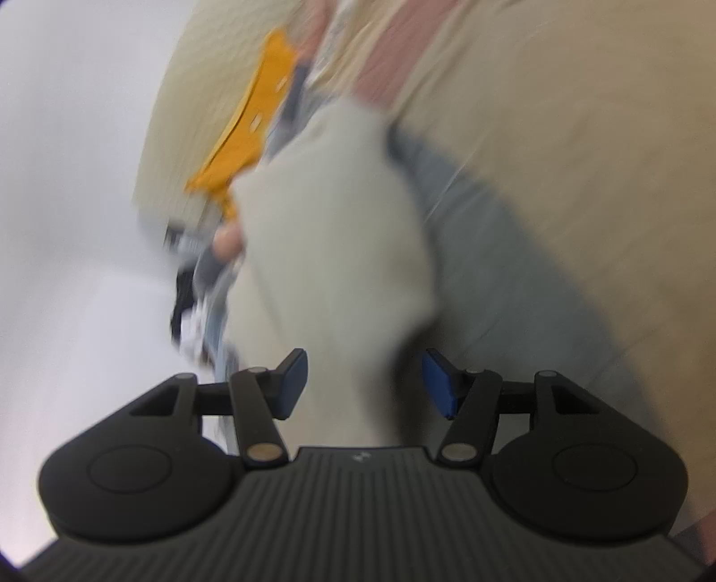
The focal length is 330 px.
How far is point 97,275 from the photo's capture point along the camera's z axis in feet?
4.480

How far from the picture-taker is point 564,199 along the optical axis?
13.6cm

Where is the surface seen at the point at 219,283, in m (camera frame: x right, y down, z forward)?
(-0.411, 0.022, 0.871)

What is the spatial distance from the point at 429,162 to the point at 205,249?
79.3 centimetres

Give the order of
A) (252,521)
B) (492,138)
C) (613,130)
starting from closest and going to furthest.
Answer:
(252,521)
(613,130)
(492,138)

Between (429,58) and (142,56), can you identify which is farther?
(142,56)

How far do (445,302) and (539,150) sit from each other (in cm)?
10.6

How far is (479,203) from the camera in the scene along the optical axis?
0.190 meters

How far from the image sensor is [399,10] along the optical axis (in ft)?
1.318

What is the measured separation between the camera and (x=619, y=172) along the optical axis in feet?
0.363

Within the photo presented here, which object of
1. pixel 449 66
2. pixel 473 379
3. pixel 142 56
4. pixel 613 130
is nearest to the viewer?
pixel 473 379

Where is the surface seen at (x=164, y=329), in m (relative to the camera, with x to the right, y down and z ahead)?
(-0.982, 0.261, 1.394)

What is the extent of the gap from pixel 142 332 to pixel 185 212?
62.4 cm

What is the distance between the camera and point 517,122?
170 mm

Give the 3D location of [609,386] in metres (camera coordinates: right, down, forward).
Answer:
(0.097, 0.044, 0.100)

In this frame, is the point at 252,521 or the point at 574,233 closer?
the point at 252,521

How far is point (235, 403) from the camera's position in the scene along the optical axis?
0.075 m

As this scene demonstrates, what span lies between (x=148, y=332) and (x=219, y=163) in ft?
2.998

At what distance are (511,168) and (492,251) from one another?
50 millimetres

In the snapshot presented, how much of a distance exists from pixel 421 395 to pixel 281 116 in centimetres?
74.4

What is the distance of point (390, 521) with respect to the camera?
0.129 feet

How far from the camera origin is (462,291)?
0.617 ft
